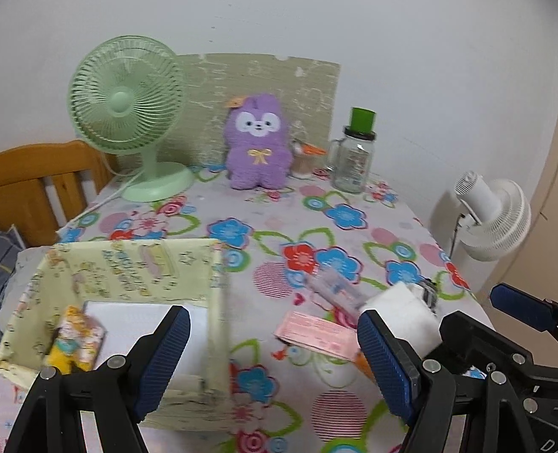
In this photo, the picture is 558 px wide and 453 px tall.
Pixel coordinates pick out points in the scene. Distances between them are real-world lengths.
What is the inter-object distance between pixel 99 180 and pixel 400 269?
2.348ft

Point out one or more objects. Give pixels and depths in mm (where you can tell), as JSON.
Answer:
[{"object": "clear tube-like packet", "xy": [336, 287]}, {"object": "pale yellow patterned box", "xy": [133, 270], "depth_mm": 236}, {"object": "purple plush", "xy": [259, 144], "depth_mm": 508}, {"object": "small yellow printed packet", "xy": [76, 340], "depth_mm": 175}, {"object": "white floor fan", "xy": [494, 215], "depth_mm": 585}, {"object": "green lid", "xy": [362, 121], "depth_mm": 487}]

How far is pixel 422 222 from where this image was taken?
83.2 centimetres

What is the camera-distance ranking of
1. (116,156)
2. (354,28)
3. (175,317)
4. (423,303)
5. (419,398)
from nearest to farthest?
(419,398)
(175,317)
(423,303)
(354,28)
(116,156)

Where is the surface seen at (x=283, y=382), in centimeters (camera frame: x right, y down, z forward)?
(0.5, 15.0, 22.0)

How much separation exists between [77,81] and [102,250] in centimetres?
31.0

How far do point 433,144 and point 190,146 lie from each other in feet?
2.265

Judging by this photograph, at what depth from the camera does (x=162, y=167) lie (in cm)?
56.0

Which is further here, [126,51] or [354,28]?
[354,28]

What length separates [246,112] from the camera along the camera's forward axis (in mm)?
517

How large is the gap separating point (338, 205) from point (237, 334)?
344mm

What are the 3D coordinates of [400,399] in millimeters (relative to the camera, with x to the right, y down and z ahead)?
(39, 54, 62)

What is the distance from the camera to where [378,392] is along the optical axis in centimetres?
21.1

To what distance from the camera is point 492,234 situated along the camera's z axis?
57.4 cm

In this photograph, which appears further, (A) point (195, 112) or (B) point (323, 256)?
(A) point (195, 112)

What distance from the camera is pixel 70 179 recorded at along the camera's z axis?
556 millimetres

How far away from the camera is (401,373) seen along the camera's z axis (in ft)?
0.223
